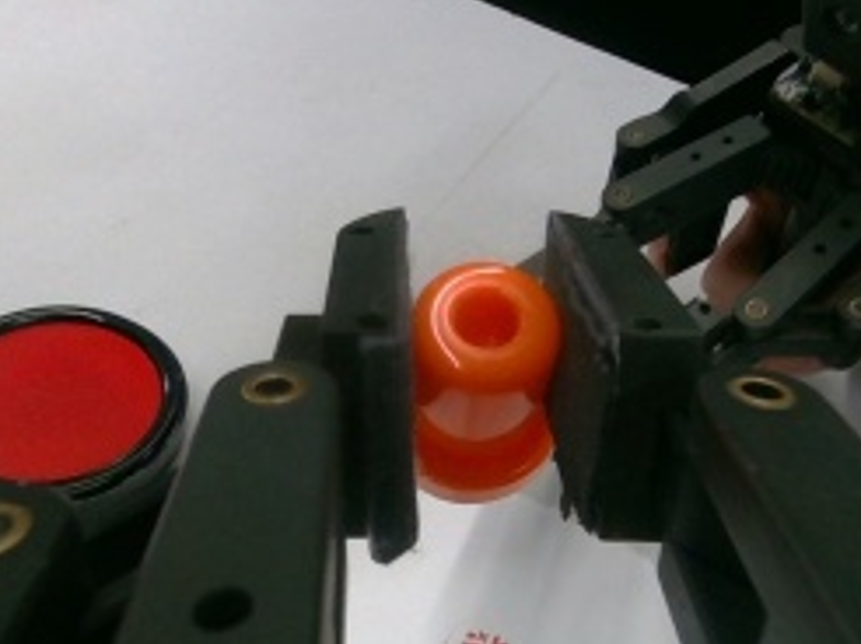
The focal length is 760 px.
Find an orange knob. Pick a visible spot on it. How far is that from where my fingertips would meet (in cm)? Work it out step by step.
Where the fingertips would meet: pixel (457, 317), depth: about 10.8 cm
Orange knob: pixel (488, 334), depth: about 9.9 cm
Forward = object depth - fingertip depth = 9.9 - 10.8 = -0.9 cm
Right of the fingertips: about 0.4 cm
Down from the fingertips: about 0.3 cm
Total distance = sqrt(forward^2 + right^2 + down^2) = sqrt((-0.9)^2 + 0.4^2 + 0.3^2) = 1.0 cm
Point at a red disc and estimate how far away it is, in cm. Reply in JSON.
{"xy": [50, 397], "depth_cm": 20.4}
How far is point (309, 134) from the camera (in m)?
0.34
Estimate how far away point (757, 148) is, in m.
0.20
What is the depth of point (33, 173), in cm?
28.1
